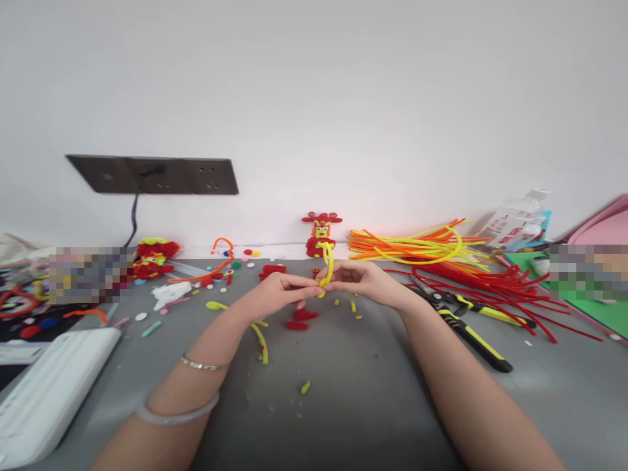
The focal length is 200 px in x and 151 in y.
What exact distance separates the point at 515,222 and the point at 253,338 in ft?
1.888

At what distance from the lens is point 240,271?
42.0 centimetres

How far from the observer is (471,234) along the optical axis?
53.4 centimetres

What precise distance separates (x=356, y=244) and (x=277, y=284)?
0.854 ft

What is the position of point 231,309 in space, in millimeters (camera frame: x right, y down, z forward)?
(-103, 123, 251)

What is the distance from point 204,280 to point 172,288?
53 mm

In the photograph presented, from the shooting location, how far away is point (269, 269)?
1.325ft

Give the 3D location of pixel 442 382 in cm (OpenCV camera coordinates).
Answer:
(14.1, 21.5, 22.4)

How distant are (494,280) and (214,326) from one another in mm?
511

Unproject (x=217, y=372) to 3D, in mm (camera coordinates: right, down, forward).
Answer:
(-108, 203, 225)

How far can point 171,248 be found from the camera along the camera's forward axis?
44.3cm

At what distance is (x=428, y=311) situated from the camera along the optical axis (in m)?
0.255

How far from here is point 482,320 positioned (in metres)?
0.338

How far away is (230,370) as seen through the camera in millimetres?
265

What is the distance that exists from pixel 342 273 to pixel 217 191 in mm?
308

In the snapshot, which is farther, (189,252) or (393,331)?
(189,252)

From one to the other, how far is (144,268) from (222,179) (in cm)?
27.2

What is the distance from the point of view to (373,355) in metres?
0.284

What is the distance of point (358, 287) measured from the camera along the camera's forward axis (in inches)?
11.14
